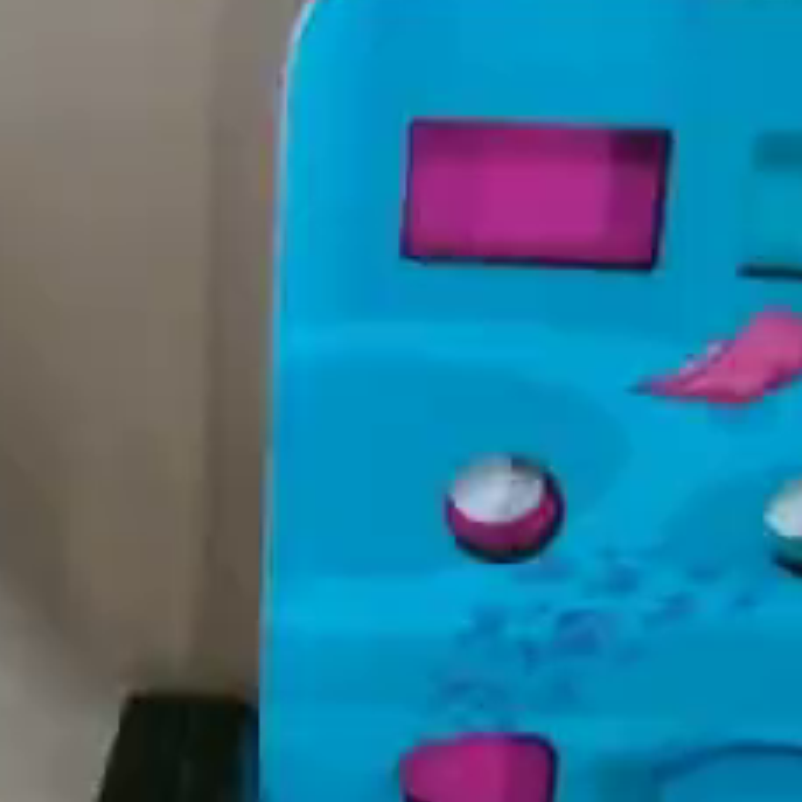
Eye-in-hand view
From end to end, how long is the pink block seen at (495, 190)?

About 2 cm

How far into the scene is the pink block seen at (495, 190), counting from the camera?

About 13 cm

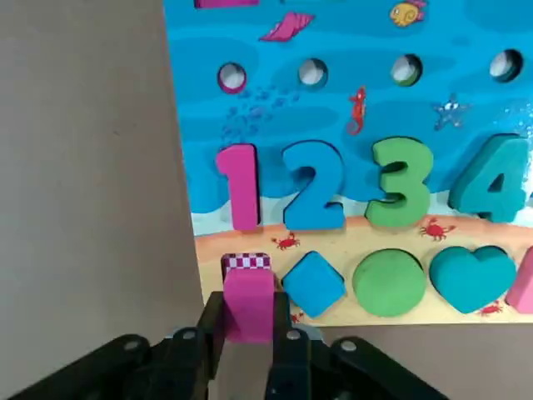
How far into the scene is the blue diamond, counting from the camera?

About 15 cm

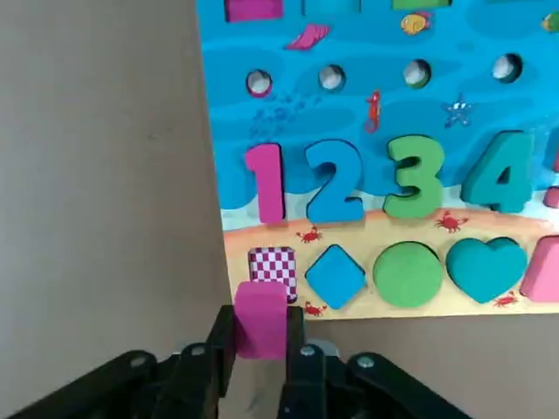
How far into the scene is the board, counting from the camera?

About 15 cm

